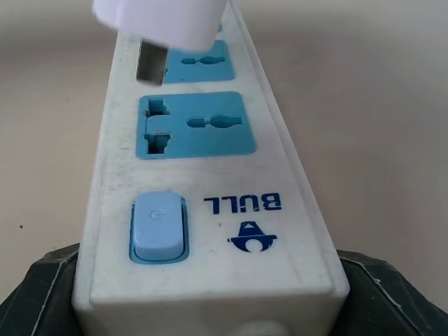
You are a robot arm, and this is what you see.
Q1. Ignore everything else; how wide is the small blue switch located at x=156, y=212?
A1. roughly 1.1 centimetres

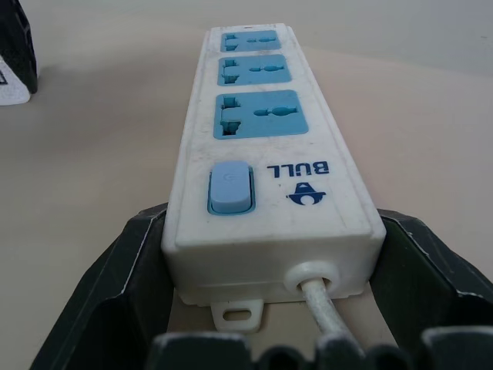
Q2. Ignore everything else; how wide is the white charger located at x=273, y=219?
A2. roughly 5.6 centimetres

